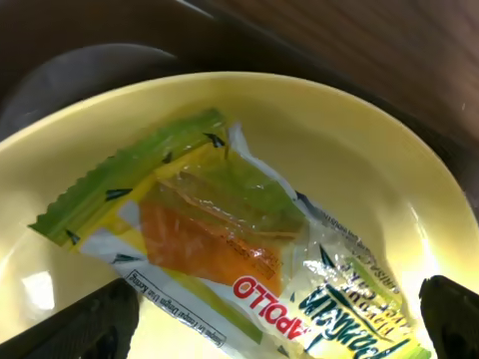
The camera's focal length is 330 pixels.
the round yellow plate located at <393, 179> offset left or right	Right: 4 centimeters
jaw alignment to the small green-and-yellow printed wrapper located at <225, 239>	Left: 1 centimeter / up: 2 centimeters
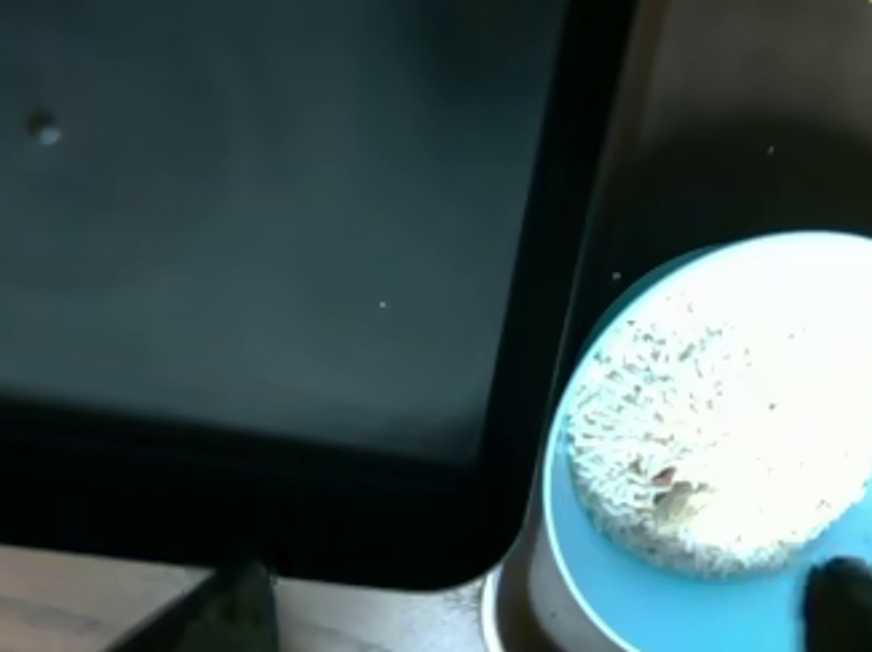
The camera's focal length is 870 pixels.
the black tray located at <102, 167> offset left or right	Left: 11 centimeters
